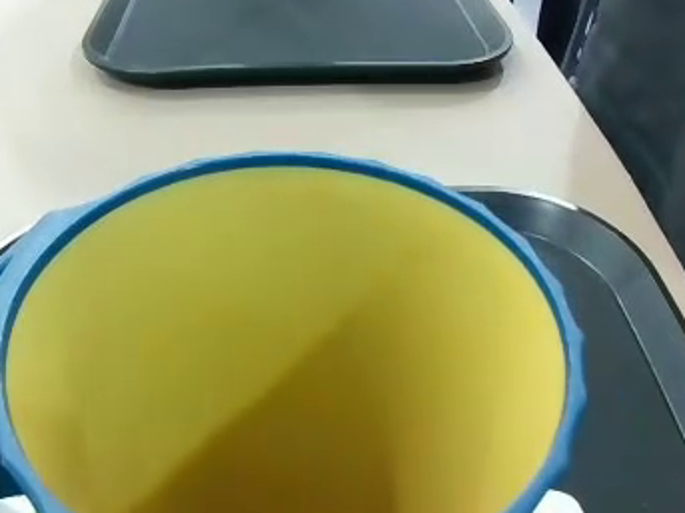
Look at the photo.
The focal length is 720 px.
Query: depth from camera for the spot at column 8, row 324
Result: 3.7 in
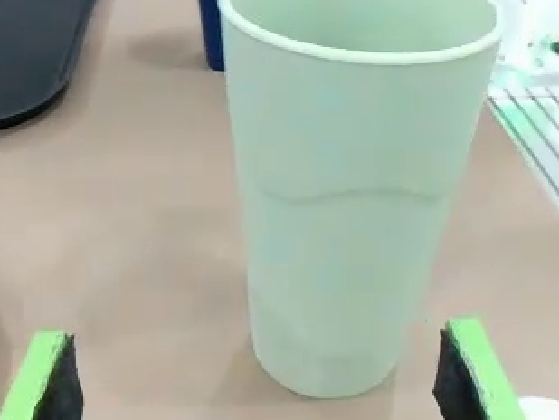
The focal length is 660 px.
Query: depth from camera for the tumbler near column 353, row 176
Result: 7.2 in
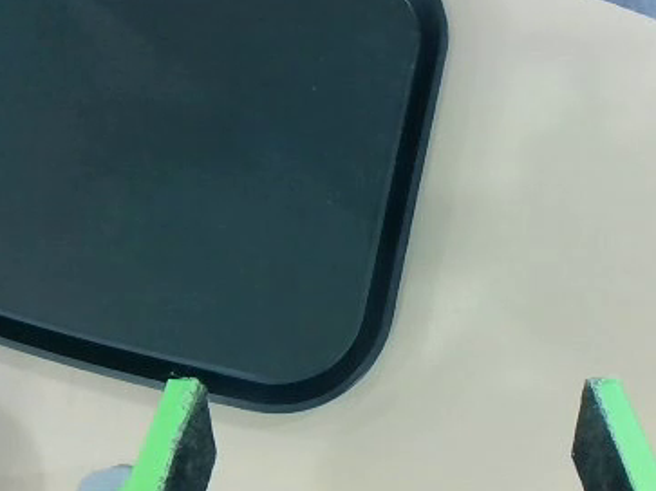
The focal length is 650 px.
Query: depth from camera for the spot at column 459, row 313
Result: 13.7 in
